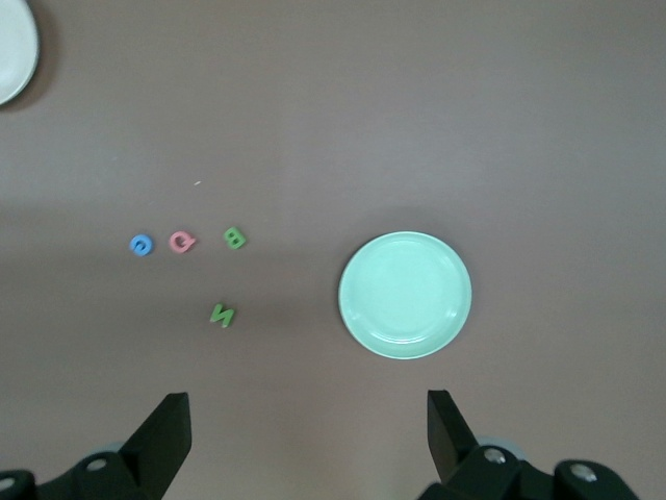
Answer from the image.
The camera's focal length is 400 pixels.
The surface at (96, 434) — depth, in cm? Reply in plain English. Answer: From the lens, the surface at (96, 434) is about 67.8 cm away.
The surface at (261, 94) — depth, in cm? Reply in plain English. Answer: From the lens, the surface at (261, 94) is about 59.8 cm away.
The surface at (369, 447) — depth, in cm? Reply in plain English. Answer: From the lens, the surface at (369, 447) is about 66.5 cm away.
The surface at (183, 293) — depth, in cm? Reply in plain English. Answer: From the lens, the surface at (183, 293) is about 64.2 cm away.
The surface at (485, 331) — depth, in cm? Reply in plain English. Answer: From the lens, the surface at (485, 331) is about 63.5 cm away.
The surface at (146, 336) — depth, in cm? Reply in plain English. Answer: From the lens, the surface at (146, 336) is about 65.4 cm away.
